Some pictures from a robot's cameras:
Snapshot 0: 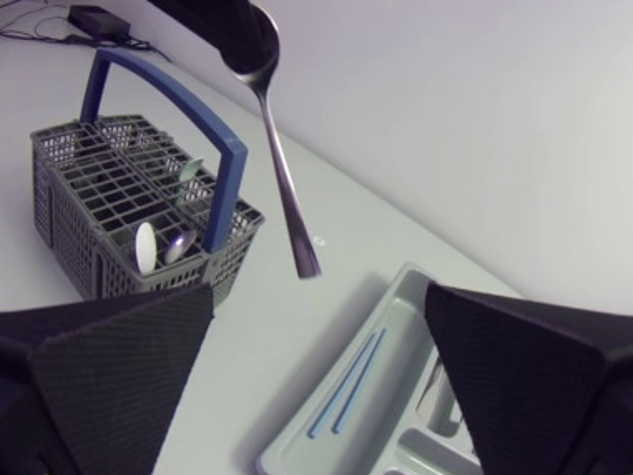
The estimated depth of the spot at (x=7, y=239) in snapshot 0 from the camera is 31.7 cm.
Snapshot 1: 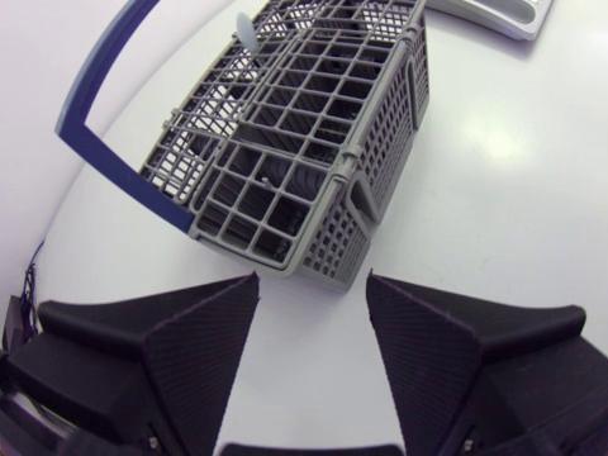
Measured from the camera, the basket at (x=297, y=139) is 14.2 cm away.
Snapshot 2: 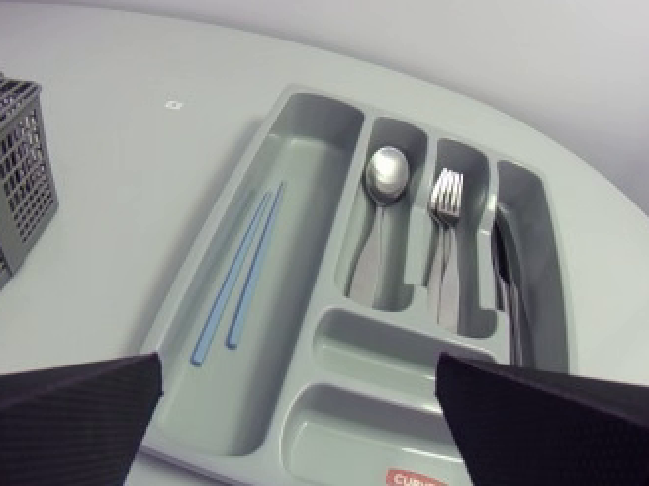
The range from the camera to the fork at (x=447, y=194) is 43.6 cm.
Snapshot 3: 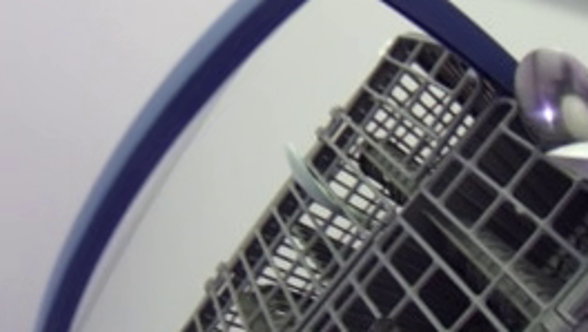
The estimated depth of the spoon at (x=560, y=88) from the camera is 12.0 cm.
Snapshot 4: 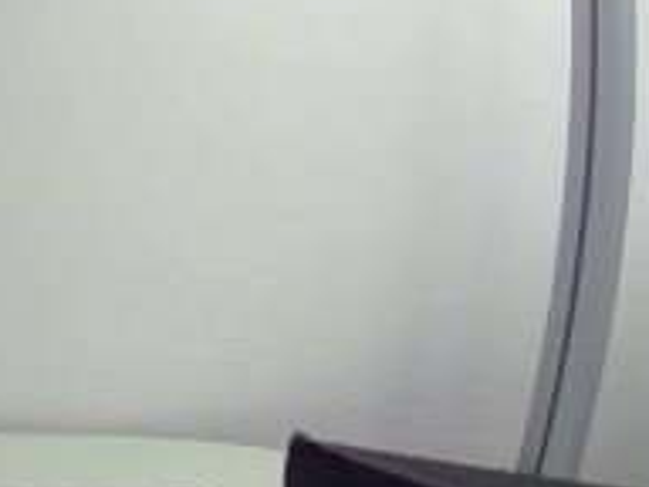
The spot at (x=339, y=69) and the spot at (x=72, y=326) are 40.7 cm apart.
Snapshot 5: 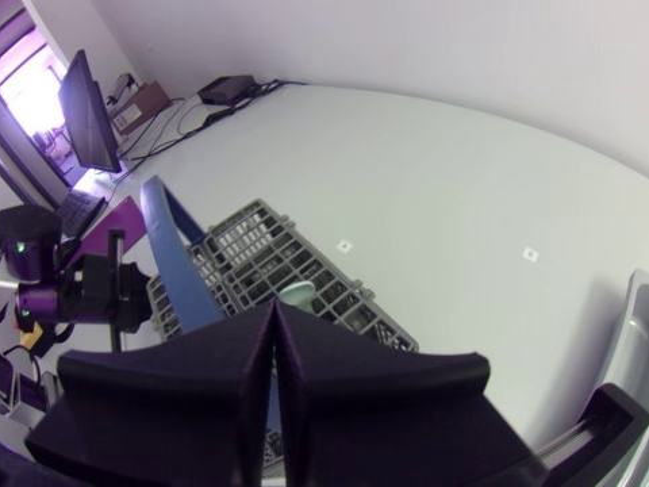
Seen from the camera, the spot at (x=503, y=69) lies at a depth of 39.4 cm.
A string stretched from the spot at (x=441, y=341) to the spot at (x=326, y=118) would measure 50.8 cm.
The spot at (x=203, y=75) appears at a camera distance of 118.8 cm.
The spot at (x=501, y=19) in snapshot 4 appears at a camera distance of 93.6 cm.
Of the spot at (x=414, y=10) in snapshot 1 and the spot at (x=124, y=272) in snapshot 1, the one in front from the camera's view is the spot at (x=414, y=10) in snapshot 1.
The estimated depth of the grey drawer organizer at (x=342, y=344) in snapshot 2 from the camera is 29.3 cm.
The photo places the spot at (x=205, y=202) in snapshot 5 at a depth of 55.8 cm.
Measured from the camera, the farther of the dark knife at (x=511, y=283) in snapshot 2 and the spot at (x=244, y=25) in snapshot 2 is the spot at (x=244, y=25) in snapshot 2.
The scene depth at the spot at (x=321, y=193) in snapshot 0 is 70.2 cm.
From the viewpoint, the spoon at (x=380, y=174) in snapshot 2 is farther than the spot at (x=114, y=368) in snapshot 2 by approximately 34.5 cm.
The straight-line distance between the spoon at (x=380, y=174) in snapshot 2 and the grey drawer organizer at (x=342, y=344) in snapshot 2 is 18.9 cm.
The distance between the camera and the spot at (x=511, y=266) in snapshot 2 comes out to 40.0 cm.
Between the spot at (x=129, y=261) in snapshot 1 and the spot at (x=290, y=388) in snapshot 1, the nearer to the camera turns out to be the spot at (x=290, y=388) in snapshot 1.
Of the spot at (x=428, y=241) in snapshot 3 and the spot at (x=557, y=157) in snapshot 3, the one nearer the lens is the spot at (x=557, y=157) in snapshot 3.
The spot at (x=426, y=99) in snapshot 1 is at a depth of 23.3 cm.
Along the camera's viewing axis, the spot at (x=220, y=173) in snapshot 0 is 26.0 cm out.
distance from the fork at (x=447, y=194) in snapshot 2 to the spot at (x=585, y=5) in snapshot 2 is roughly 42.1 cm
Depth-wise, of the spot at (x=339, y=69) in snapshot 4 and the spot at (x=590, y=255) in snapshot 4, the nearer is the spot at (x=590, y=255) in snapshot 4.
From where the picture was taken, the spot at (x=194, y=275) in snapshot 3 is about 53.6 cm away.
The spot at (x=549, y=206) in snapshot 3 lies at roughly 13.7 cm from the camera.
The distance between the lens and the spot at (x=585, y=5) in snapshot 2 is 52.4 cm.
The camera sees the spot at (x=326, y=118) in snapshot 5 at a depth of 61.9 cm.
